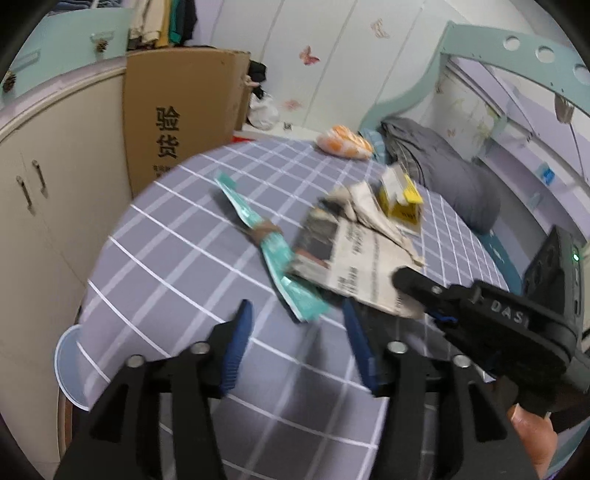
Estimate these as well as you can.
### Point to the bed.
(192, 229)

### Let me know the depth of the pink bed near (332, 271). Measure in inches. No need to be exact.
can't see any pink bed

